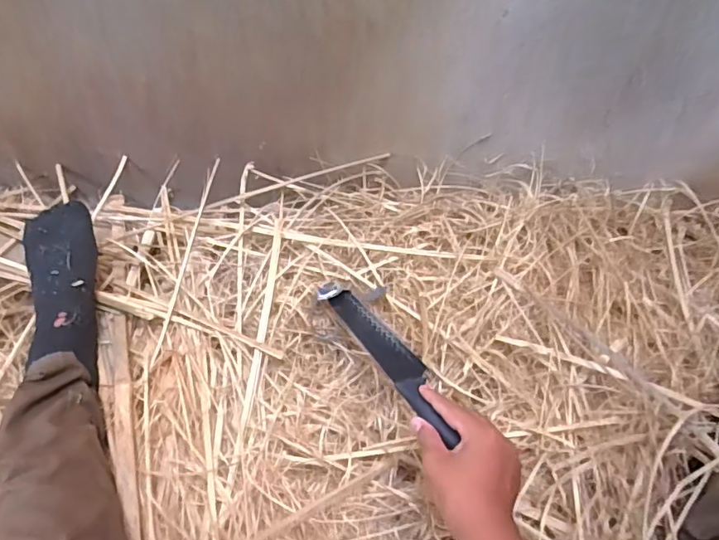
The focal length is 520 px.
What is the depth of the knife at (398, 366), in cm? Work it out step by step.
Opposite edges: (327, 283), (461, 438)
True span across the line of sight ≈ 23.8 cm
Span in pixels = √((461 - 327)² + (438 - 283)²) = 205 px
Depth = focal length · true span / span in pixels = 520 · 23.8 / 205 = 60.4 cm
